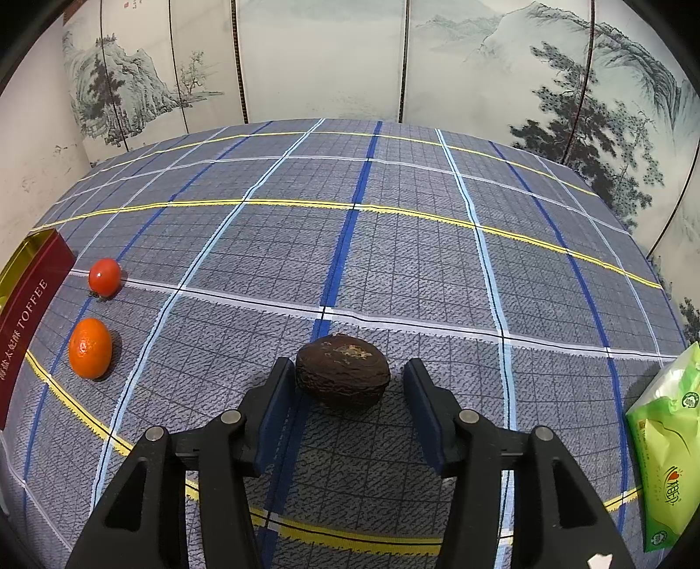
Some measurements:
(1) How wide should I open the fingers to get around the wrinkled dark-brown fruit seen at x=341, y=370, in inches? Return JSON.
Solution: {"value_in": 1.5}
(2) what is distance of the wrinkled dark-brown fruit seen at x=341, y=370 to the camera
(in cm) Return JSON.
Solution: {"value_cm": 10.3}
